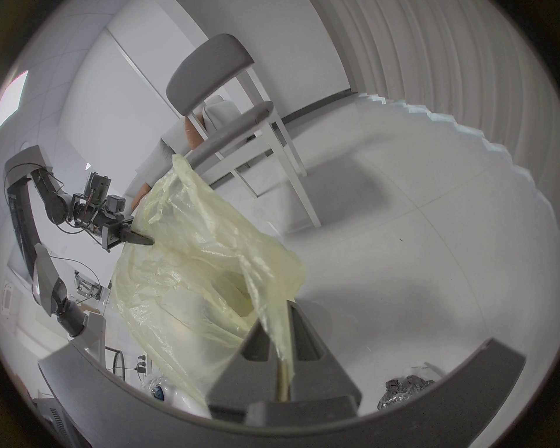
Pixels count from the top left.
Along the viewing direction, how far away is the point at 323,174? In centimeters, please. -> 75.7 cm
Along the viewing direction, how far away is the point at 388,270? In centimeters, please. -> 36.6 cm
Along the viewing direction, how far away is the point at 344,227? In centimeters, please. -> 52.2 cm
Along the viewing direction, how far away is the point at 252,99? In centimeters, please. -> 98.7 cm
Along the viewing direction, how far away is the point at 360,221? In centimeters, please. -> 50.3 cm
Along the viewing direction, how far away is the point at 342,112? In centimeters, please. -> 119.3 cm
